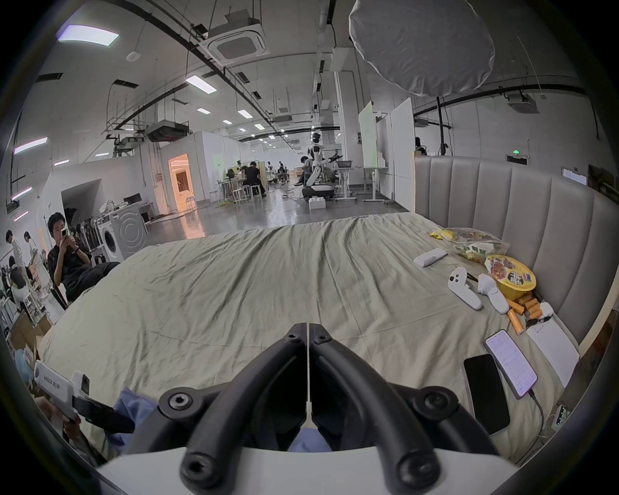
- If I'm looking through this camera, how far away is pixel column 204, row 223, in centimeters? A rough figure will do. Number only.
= 380
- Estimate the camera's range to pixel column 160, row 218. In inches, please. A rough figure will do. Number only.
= 213
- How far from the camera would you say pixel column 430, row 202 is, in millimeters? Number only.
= 818
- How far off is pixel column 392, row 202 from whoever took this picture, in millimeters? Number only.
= 3436
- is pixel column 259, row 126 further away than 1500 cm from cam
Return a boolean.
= False
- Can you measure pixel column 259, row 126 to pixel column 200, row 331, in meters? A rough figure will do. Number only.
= 8.04
